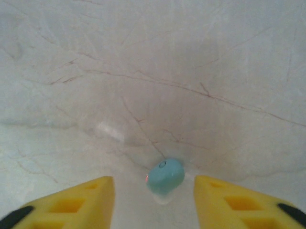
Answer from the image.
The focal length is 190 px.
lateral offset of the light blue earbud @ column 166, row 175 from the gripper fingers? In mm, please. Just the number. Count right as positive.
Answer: 7
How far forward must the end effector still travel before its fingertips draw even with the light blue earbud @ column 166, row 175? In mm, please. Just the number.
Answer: 7
